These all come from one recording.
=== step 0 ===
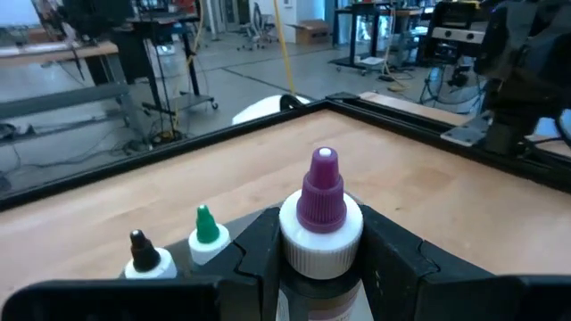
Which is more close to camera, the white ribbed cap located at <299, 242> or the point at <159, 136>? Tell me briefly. The white ribbed cap located at <299, 242> is nearer the lens.
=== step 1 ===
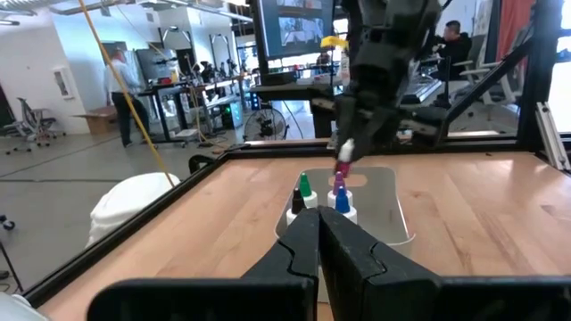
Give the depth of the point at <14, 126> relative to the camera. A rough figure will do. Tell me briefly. 18 ft, roughly.
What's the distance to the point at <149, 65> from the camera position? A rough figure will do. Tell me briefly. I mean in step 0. Estimated at 10 ft.
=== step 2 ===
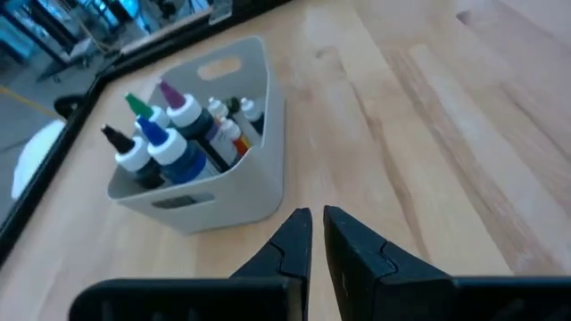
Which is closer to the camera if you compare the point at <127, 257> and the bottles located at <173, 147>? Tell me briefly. The bottles located at <173, 147> is closer.
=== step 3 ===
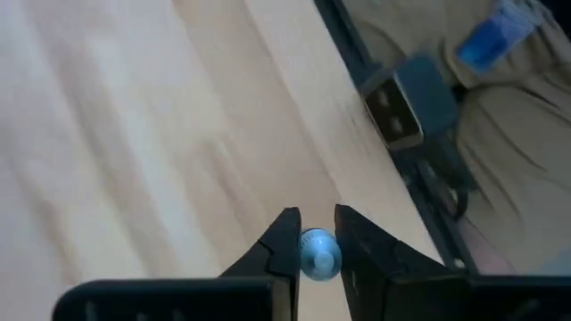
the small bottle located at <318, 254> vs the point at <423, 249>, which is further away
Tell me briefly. It would be the point at <423, 249>.
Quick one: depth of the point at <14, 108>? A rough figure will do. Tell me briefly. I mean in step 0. Its depth is about 7 ft.
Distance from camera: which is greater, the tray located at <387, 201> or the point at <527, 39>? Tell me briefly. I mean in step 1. The point at <527, 39> is more distant.
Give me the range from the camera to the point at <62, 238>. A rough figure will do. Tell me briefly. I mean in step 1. Depth: 7 ft.
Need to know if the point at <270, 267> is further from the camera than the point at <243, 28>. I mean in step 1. No.
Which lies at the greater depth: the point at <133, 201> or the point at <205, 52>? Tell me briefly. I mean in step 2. I'd go with the point at <205, 52>.
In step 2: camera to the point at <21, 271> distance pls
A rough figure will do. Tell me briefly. Looks like 1 ft.
